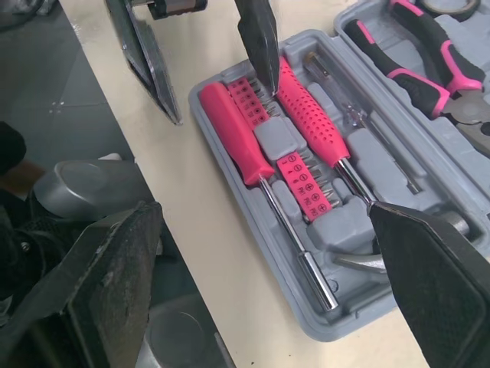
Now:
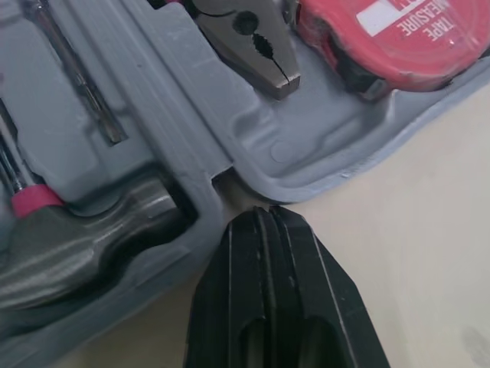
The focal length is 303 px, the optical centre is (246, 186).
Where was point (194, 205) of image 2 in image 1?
[480, 227]
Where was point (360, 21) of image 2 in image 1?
out of view
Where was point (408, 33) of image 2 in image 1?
out of view
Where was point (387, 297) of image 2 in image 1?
out of view
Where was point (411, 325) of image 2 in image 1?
out of view
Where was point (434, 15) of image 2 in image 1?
out of view
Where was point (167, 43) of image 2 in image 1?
[443, 140]
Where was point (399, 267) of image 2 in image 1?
out of view
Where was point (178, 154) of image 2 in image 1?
[465, 201]
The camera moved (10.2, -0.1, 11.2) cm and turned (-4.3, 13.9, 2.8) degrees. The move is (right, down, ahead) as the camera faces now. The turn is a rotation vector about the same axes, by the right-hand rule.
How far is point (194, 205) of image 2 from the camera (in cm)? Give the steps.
Match in image 1: (480, 227)
Lens distortion: small
With the camera's turn undone = (480, 227) rotated by (4.3, -13.9, -2.8) degrees = (380, 192)
Disparity in x = 380 - 194 = 186 px
Pixels from centre = 380 - 246 = 134 px
Depth = (focal length * move right - pixels from centre * move ahead) / disparity = (303 * 10.2 - 134 * 11.2) / 186 = (3090.6 - 1500.8) / 186 = 1589.8 / 186 = 8.5 cm
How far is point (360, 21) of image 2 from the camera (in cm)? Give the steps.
Match in image 1: out of view, so can't triangulate
Depth ~ 9.6 cm
